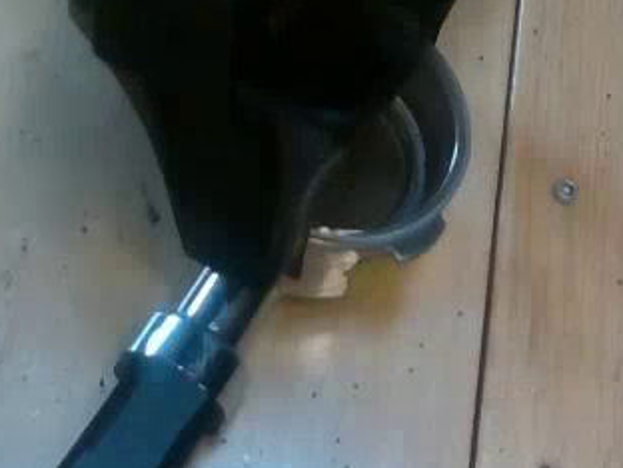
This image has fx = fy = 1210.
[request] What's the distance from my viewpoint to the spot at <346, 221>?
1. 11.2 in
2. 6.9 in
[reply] 1.
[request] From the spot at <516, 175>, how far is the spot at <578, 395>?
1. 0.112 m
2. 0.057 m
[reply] 2.
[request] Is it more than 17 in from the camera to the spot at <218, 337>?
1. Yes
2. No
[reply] 2.
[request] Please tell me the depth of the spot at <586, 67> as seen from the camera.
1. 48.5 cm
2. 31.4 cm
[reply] 2.
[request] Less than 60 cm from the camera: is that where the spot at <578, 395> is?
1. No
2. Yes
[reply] 2.
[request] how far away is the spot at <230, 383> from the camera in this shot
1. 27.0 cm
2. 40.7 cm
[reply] 1.
